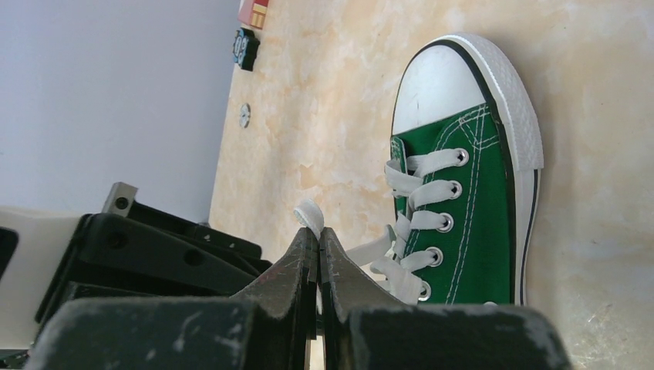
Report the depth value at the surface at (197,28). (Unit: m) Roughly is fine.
0.59 meters
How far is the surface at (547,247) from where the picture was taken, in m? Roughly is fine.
0.18 meters
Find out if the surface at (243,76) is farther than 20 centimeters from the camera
yes
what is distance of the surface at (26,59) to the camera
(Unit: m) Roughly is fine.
0.50 meters
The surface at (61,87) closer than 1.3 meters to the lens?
yes
